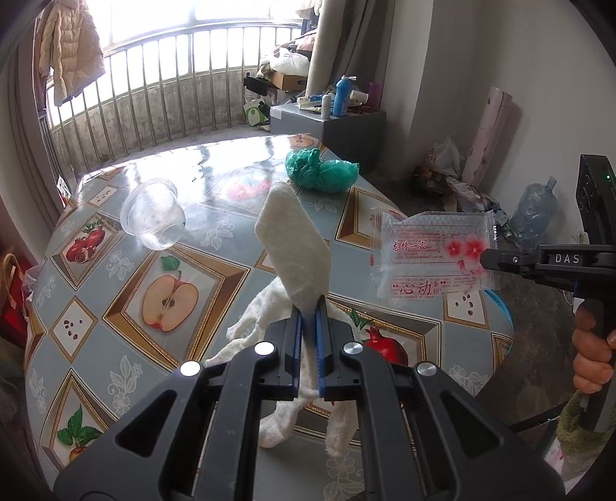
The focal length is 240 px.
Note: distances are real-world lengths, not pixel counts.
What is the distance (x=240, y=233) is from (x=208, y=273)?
0.224 feet

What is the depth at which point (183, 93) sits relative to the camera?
155.4 cm

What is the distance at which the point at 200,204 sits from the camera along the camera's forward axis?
32.4 centimetres

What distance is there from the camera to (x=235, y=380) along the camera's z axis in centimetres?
6.3

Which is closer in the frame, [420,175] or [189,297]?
[189,297]

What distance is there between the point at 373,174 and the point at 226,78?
5.252ft

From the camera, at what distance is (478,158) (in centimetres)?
116.0

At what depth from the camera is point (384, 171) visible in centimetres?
143.7

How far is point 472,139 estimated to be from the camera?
1.265 meters

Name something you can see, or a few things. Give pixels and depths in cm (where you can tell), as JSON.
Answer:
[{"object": "grey cabinet", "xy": [347, 129], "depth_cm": 100.9}, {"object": "round table", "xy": [95, 301]}, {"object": "wrapper", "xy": [431, 253], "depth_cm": 19.6}, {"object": "crumpled green bag", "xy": [321, 172], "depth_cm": 33.1}, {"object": "white cloth", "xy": [294, 246], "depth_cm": 11.4}, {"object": "clear plastic cup", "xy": [153, 219]}]

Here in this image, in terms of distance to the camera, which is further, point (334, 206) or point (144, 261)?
point (334, 206)

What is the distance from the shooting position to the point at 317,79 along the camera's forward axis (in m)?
1.118

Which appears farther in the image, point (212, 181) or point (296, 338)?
point (212, 181)

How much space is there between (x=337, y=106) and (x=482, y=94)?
3.933 feet

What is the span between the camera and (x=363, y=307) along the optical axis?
228 millimetres

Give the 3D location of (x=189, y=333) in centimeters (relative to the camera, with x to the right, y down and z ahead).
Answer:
(-11.1, 7.8, 19.3)

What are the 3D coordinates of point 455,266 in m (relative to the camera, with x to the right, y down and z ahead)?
(0.137, 0.016, 0.190)

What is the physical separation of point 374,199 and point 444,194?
45.63 inches
